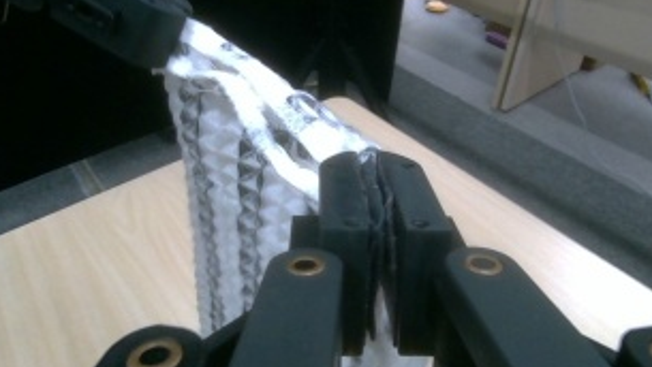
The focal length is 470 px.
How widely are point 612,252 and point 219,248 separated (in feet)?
4.694

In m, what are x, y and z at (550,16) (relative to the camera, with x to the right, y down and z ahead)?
(0.751, -0.562, 1.526)

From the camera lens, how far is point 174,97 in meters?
0.161

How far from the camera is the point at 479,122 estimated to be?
1766 mm

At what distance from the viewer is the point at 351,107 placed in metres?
0.675

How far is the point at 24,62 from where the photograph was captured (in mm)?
1125

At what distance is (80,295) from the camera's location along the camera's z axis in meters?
0.432

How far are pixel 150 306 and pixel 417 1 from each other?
2.628 meters

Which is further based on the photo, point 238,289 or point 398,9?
point 398,9

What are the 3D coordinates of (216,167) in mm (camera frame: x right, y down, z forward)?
(-36, -5, 154)

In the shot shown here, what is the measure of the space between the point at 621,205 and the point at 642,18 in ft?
1.852

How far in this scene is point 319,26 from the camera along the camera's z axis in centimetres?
153.6

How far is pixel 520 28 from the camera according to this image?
1.587 m

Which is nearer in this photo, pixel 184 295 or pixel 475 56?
pixel 184 295

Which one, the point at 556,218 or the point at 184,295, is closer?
the point at 184,295

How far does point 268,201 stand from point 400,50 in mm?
2205

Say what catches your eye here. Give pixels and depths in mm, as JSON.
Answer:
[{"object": "cloth", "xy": [234, 158], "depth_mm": 144}]

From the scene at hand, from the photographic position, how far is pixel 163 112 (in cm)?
143.3
